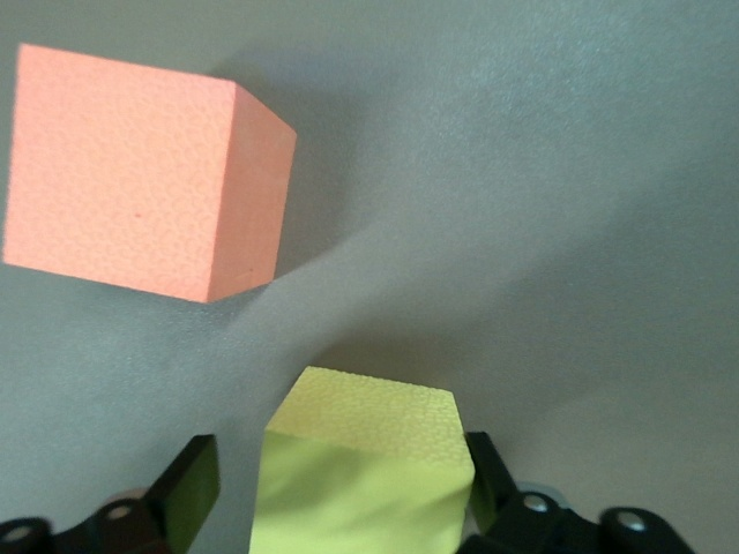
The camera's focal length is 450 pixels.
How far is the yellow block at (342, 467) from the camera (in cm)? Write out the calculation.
Real size: about 5.8 cm
Endpoints: (261, 457), (471, 484)
Size in the image = sqrt((471 - 261)^2 + (484 - 457)^2) = 212 px
Distance = focal length * real size / size in the image = 450 * 5.8 / 212 = 12.3 cm
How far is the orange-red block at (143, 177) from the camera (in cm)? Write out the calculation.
Real size: about 5.6 cm
Endpoints: (124, 285), (163, 70)
Size in the image = sqrt((163 - 124)^2 + (285 - 70)^2) = 219 px
Distance = focal length * real size / size in the image = 450 * 5.6 / 219 = 11.5 cm
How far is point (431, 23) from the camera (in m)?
0.17
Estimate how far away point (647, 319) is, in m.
0.17
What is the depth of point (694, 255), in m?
0.17
